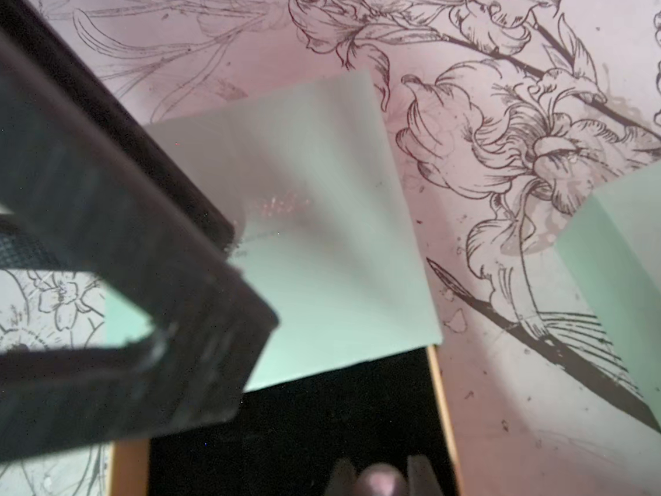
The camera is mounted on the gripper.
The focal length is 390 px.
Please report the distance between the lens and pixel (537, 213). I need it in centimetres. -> Somewhere near 13.9 cm.
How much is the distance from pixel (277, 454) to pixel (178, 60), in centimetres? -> It comes to 17.9 cm.
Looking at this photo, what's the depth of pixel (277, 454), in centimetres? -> About 11.1 cm.
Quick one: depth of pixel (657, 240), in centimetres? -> It's about 9.4 cm away.
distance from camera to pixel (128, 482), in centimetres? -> Roughly 10.9 cm from the viewpoint.
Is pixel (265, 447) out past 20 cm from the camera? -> No
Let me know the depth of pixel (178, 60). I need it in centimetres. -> About 20.6 cm from the camera.
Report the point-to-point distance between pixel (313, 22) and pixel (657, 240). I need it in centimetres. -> It comes to 17.2 cm.
